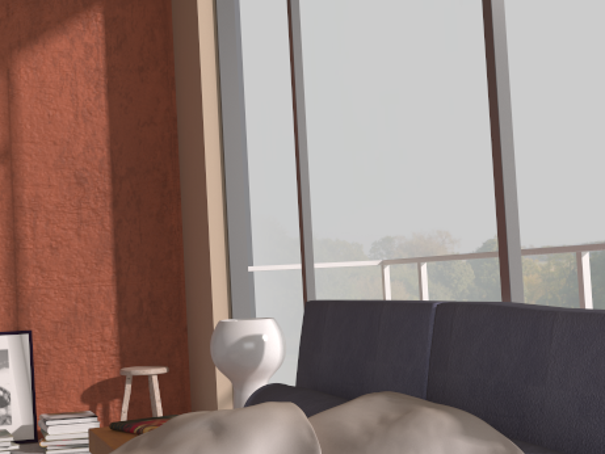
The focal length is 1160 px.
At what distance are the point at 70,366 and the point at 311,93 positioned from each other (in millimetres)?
18040

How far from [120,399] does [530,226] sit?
1680 cm

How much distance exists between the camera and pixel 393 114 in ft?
75.1

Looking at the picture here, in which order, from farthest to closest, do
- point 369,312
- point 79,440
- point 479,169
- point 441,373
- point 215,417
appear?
1. point 479,169
2. point 79,440
3. point 369,312
4. point 441,373
5. point 215,417

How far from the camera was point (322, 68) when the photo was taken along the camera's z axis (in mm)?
23424

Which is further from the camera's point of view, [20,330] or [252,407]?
[20,330]

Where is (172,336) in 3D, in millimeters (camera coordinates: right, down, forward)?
(-674, 568, 6010)

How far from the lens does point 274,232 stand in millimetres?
23727

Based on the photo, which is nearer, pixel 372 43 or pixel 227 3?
pixel 227 3

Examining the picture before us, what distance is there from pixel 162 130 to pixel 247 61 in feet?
59.8

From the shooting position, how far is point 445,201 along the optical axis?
22.5 m

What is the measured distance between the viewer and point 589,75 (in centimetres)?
2156

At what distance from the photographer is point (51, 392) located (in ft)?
19.0

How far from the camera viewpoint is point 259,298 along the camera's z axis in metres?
23.8

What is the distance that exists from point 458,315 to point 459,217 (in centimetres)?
2026

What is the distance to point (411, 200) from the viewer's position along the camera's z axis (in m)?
22.7

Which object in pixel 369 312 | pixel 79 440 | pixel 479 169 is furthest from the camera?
pixel 479 169

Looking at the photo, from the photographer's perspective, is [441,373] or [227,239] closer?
[441,373]

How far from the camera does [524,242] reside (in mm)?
21922

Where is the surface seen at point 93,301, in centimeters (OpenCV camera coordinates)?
(-107, 38, 589)

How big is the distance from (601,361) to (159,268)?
4370 millimetres

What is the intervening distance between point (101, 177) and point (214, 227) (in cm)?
79

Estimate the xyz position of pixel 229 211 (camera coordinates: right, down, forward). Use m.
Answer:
(-0.35, -0.07, 5.52)
